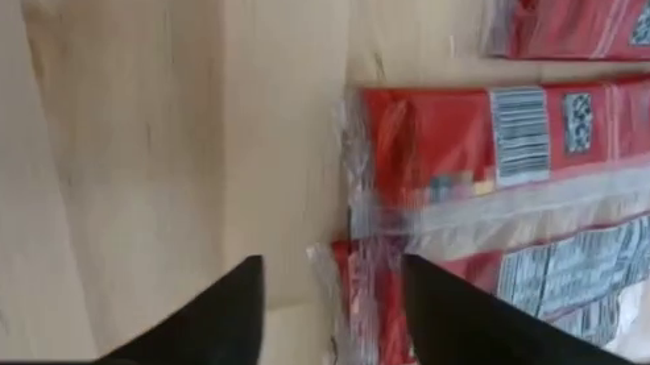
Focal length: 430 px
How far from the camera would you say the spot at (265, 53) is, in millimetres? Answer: 126 millimetres
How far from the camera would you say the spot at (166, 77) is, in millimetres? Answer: 116 millimetres
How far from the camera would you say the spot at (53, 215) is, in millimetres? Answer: 115 millimetres
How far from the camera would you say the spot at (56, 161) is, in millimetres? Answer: 111 millimetres
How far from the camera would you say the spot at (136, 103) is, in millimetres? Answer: 115 millimetres
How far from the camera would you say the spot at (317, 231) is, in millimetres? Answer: 155 millimetres
